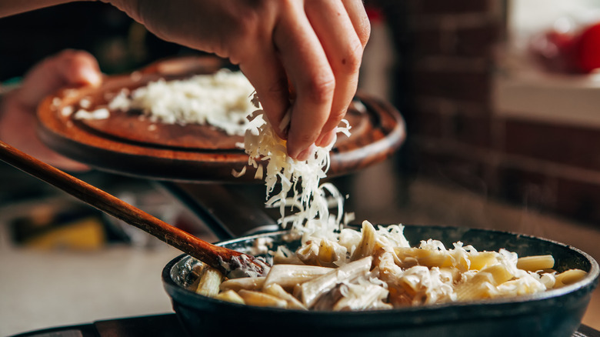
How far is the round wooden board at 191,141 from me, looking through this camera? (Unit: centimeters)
about 68.4 centimeters
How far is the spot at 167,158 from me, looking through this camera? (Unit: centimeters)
about 63.2 centimeters
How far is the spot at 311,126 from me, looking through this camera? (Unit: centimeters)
about 49.6 centimeters
